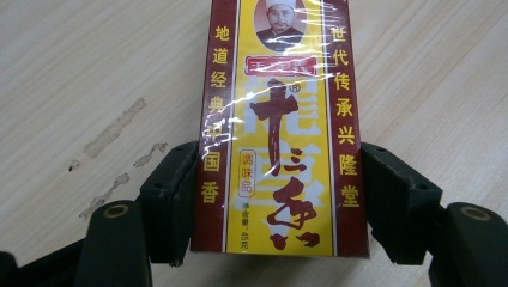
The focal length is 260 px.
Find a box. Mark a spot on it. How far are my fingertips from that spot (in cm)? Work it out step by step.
Where the fingertips would meet: at (276, 160), depth ~ 11.4 cm
Box: at (280, 203), depth ~ 8.1 cm
Forward = object depth - fingertip depth = 8.1 - 11.4 = -3.3 cm
Right of the fingertips ~ -0.1 cm
Down from the fingertips ~ 1.1 cm
Distance = sqrt(forward**2 + right**2 + down**2) = sqrt((-3.3)**2 + (-0.1)**2 + 1.1**2) = 3.5 cm
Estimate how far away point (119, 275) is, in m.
0.04
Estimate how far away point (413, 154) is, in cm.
11.8
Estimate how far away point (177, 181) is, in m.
0.07
